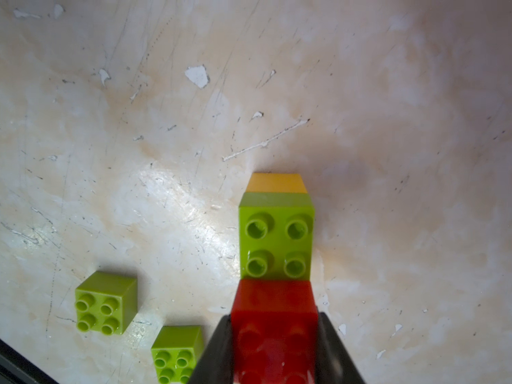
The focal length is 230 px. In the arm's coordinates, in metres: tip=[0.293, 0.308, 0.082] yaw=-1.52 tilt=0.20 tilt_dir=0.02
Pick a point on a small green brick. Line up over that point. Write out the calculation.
Small green brick: pixel (107, 294)
Spot straight below the gripper: (272, 327)
Error right in the image ≈ -0.112 m
Error up in the image ≈ -0.027 m (measured in the arm's xy plane; from this camera angle, the point appears above the landing spot)
Image right, in the arm's axes = (cos(yaw), sin(yaw)) = (cos(-1.52), sin(-1.52)) = (0.051, -0.999)
Image up, in the arm's axes = (-sin(yaw), cos(yaw)) = (0.999, 0.051)
Move = error right * image right + error up * image up = -0.112 * (0.051, -0.999) + (-0.027) * (0.999, 0.051) = (-0.033, 0.111) m
Goal = tip + move = (0.293, 0.308) + (-0.033, 0.111) = (0.260, 0.419) m
Distance to move = sqrt((-0.033)^2 + 0.111^2) = 0.116 m
Already lined up (within 0.02 m)? 0.116 >= 0.02, so no
